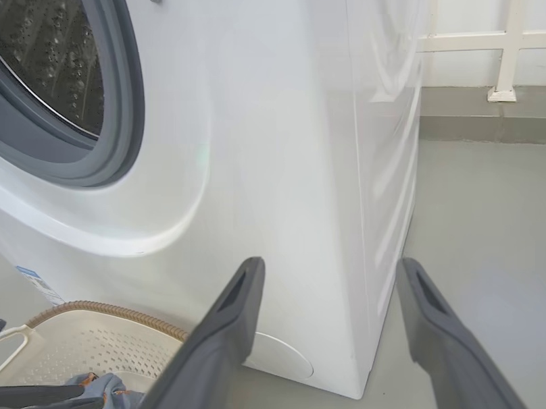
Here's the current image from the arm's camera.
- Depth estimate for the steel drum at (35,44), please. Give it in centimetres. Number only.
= 47.6
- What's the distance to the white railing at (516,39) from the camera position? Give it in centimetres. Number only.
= 71.2
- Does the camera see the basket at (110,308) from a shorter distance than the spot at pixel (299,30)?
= nope
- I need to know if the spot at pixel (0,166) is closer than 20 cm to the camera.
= nope
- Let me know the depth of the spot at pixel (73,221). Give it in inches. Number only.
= 16.0
